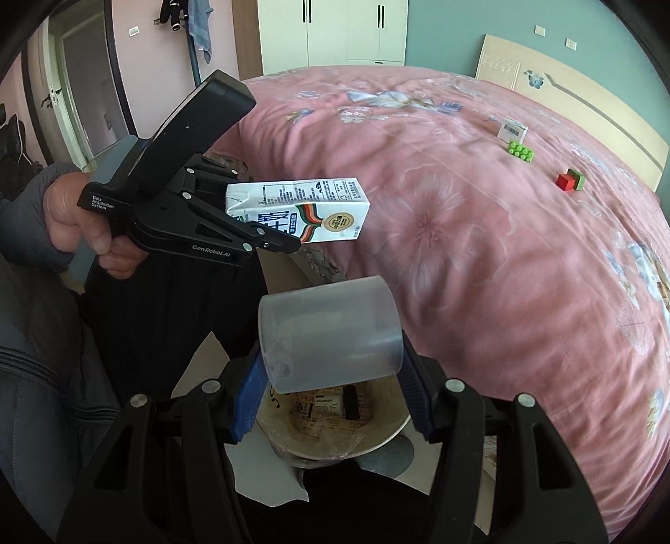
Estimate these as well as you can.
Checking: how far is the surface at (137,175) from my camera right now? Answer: ~10.4 cm
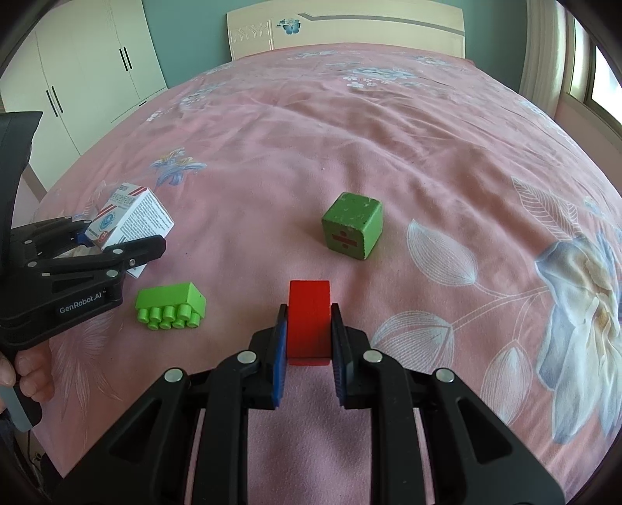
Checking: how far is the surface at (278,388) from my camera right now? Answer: ~6.6 cm
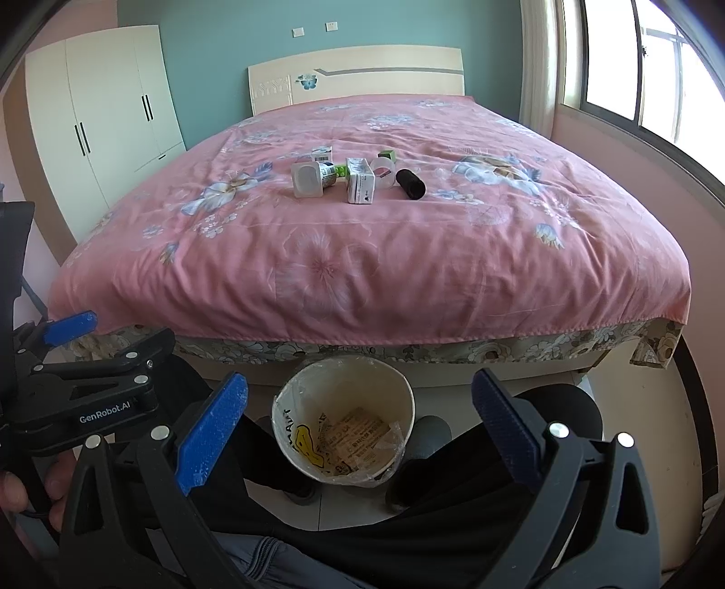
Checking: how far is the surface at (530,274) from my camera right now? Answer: ~33.3 cm
